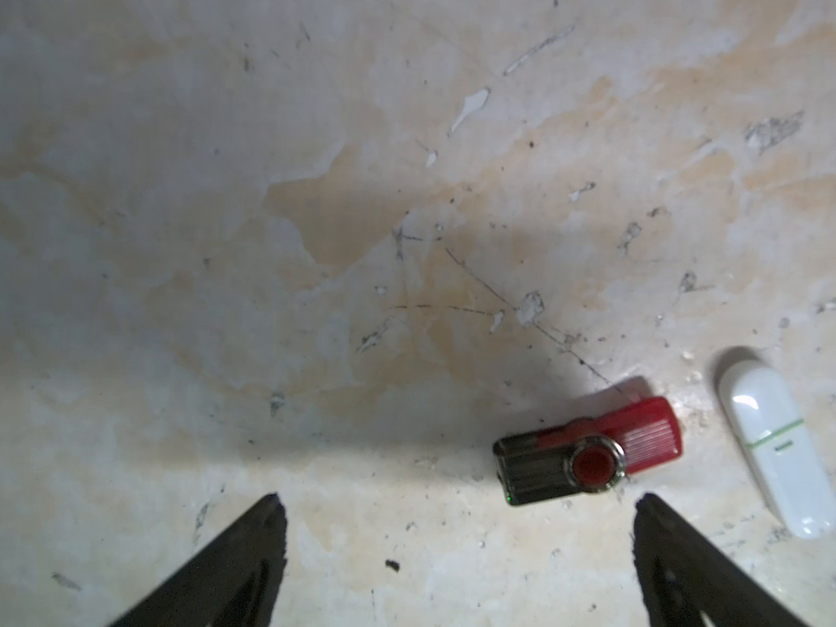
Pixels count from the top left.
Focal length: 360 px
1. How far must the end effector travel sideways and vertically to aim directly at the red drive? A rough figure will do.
3cm to the right, then 0cm up
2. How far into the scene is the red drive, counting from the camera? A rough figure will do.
Approx. 11cm
